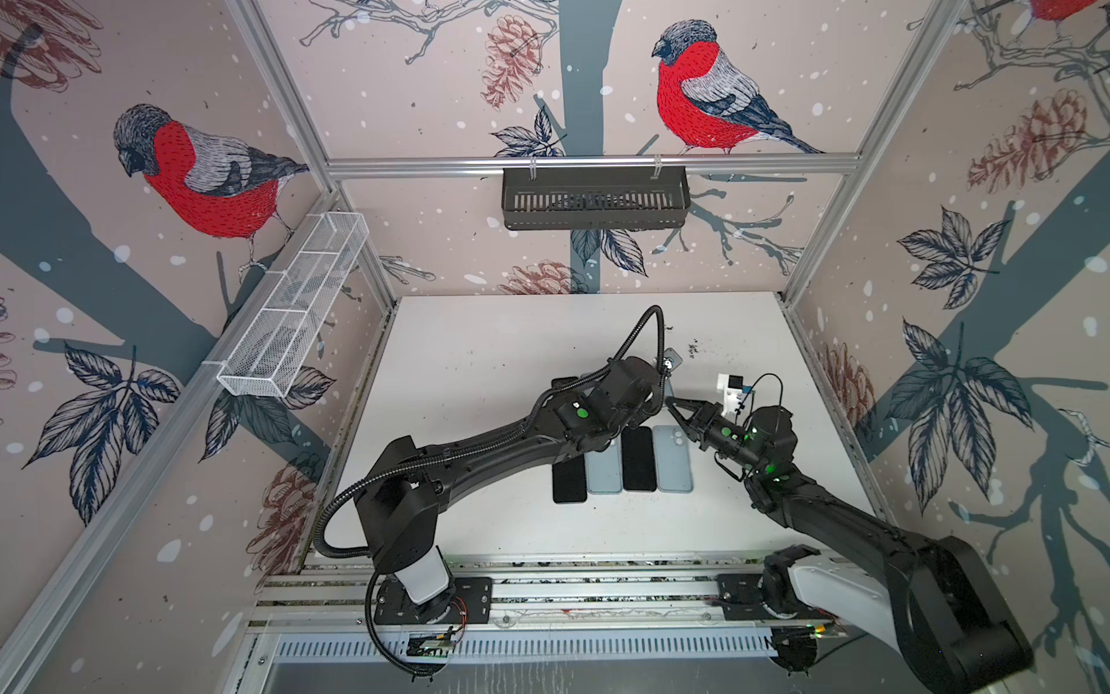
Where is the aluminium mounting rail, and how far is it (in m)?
(611, 584), 0.773 m
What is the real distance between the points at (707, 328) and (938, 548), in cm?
75.5
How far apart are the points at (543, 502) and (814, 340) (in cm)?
87.0
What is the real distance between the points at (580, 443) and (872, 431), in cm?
77.6
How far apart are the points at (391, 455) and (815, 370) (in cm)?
109.8
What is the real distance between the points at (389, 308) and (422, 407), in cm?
42.4
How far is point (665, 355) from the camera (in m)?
0.67
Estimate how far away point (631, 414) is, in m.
0.64
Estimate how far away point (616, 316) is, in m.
1.22
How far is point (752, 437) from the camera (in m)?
0.67
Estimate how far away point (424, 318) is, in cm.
122.7
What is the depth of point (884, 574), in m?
0.44
